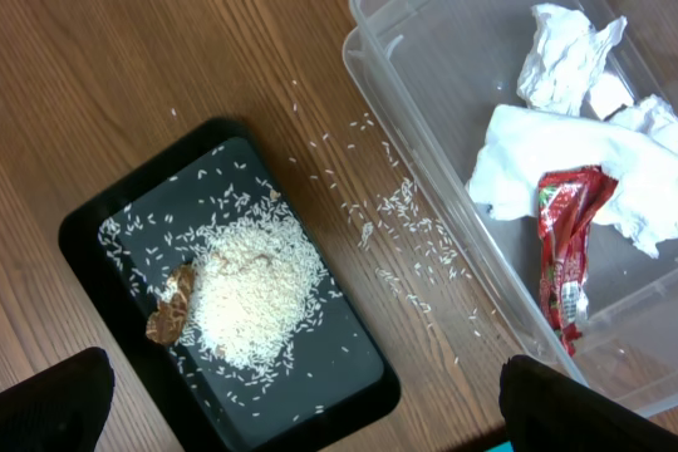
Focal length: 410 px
How much space is there between your fingertips and the black tray seen at (350, 384)? In inches, please.

That's about 11.3 inches.

For alignment with the red wrapper seen at (576, 190), is a left correction of the hand required? Reply YES or NO.

NO

Tell me the along-axis distance from the gripper's tips to the red wrapper seen at (576, 190). In inches, please.

That'd be 8.2 inches.

